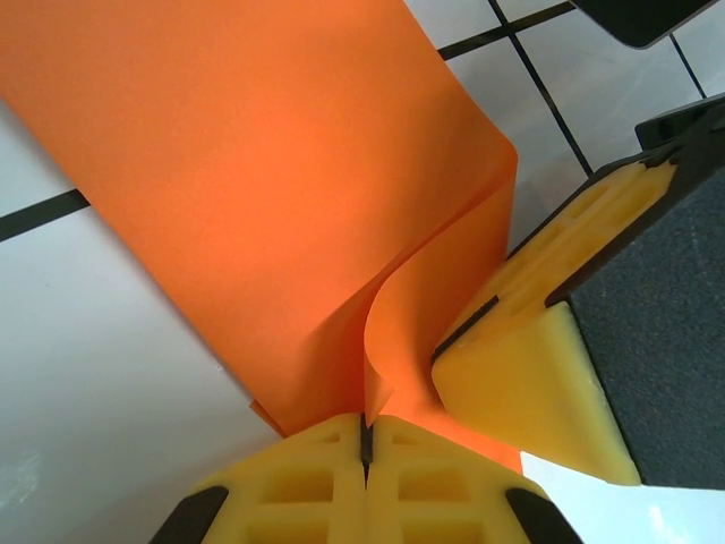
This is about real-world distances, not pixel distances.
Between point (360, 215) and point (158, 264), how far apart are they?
1.83 inches

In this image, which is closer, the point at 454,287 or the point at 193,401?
the point at 193,401

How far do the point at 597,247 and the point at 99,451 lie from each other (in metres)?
0.094

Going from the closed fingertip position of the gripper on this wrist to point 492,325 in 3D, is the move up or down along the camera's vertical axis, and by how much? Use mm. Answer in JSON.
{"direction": "up", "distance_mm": 24}

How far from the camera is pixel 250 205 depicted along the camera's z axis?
9.7 cm

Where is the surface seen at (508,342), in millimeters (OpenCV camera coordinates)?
(27, 12, 81)

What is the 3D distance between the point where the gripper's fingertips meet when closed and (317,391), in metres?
0.014

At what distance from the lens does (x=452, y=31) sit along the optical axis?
0.136 meters

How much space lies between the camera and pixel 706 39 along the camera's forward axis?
0.695 ft

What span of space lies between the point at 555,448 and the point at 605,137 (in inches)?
4.91

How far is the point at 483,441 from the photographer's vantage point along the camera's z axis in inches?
4.31

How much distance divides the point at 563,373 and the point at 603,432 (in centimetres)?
1.2

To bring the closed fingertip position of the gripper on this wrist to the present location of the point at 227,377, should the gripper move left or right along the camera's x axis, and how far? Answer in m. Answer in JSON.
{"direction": "left", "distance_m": 0.028}

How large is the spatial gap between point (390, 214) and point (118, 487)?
80 mm

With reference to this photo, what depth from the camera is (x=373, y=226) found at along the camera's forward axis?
109 millimetres

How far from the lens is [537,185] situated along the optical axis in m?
0.140

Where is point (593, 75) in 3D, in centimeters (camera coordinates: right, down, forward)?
(8.6, -7.4, 16.5)

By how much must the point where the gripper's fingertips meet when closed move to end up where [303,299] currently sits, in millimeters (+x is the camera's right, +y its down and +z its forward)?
(-14, -29, 5)

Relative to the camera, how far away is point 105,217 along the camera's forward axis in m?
0.084

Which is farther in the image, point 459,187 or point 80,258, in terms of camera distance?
point 459,187

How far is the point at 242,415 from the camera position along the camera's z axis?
0.089 m

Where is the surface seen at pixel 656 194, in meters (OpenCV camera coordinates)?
(0.051, -0.014, 0.076)

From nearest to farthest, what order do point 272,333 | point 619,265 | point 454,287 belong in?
1. point 619,265
2. point 272,333
3. point 454,287

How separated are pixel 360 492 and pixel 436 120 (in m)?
0.100

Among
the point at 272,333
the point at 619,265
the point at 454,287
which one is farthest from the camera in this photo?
the point at 454,287

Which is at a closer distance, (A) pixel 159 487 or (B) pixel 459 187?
(A) pixel 159 487

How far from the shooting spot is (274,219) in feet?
0.325
